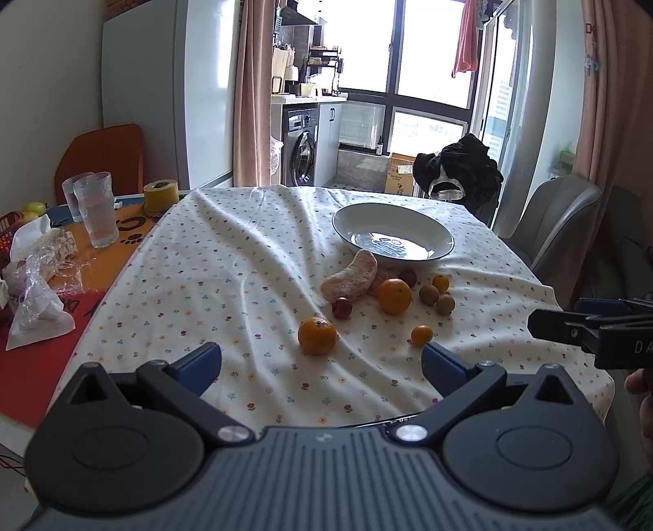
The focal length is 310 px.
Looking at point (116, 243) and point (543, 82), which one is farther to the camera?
point (543, 82)

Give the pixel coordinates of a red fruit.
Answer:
(342, 307)

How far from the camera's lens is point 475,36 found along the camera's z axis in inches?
58.65

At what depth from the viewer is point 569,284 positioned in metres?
1.114

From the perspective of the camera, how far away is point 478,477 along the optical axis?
0.138 feet

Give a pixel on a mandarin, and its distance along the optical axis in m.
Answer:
[317,335], 0.302 m

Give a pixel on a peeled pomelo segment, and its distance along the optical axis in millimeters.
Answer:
(350,280), 388 millimeters

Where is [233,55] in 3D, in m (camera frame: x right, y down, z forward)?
(-0.396, -0.963, 1.055)

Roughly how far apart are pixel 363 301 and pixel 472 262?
0.250 meters

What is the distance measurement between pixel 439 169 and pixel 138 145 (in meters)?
1.350

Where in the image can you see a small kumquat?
[421, 335]

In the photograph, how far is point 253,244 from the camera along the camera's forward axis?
468mm

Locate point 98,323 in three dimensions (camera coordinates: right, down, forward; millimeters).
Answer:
(-280, 64, 300)

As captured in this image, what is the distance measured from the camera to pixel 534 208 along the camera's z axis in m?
1.173

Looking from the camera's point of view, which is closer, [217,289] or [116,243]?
[217,289]

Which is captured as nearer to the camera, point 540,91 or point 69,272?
point 69,272

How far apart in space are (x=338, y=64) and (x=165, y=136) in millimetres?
2241

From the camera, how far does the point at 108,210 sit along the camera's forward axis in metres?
0.439

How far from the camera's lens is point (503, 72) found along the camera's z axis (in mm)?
1642

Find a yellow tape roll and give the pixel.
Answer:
(160, 195)

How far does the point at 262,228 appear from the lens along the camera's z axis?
53.9 centimetres

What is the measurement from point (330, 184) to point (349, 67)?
1.288 meters

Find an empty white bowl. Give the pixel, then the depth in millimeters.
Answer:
[394,237], 542 millimeters
